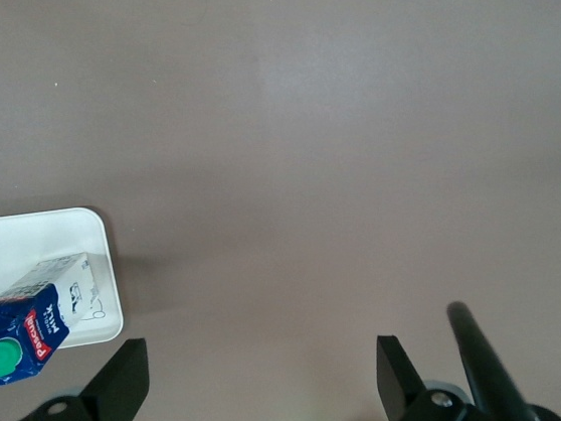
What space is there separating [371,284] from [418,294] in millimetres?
90

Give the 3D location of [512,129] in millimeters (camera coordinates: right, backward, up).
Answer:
(382, -627, 133)

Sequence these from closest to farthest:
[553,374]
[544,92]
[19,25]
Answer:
[19,25]
[544,92]
[553,374]

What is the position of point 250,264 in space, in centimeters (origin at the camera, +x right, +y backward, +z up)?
(-4.8, -63.4, -8.7)

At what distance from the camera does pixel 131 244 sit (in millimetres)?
606

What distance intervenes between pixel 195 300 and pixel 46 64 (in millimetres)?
408

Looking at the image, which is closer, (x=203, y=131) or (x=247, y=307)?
(x=203, y=131)

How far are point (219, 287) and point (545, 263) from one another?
58.1cm

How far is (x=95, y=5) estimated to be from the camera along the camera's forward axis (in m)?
0.53

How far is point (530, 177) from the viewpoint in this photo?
0.65 meters

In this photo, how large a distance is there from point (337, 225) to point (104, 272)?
37.3 cm

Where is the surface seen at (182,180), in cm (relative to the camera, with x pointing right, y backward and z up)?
(-14.8, -59.1, 4.5)

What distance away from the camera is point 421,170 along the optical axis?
62.7 centimetres

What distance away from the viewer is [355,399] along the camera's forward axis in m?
0.71

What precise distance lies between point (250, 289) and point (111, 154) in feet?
0.98

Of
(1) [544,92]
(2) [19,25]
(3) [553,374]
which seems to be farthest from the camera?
(3) [553,374]

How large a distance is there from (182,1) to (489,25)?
46.2 cm

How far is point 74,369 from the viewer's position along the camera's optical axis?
64.3cm

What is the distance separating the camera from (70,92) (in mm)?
548

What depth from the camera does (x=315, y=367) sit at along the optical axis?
2.265 feet

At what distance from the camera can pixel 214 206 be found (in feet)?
1.99

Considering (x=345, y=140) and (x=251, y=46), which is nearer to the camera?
(x=251, y=46)

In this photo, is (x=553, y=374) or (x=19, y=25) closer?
(x=19, y=25)
